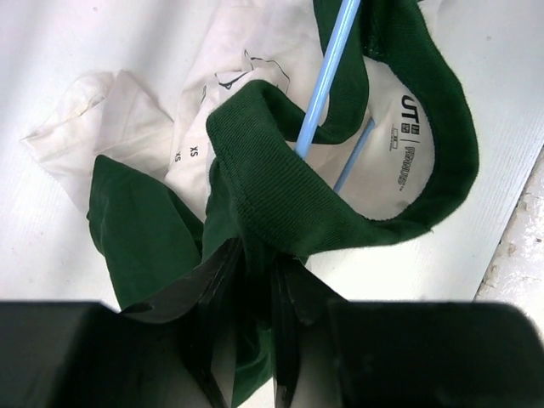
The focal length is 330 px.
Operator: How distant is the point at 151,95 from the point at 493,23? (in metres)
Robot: About 0.354m, straight-line.
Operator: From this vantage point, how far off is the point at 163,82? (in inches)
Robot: Estimated at 13.7in.
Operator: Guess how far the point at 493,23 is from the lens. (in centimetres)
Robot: Approximately 32.7cm.
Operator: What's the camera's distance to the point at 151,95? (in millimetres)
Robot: Roughly 349mm.
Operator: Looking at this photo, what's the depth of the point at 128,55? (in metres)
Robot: Roughly 0.347m.
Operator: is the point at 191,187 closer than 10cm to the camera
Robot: nope
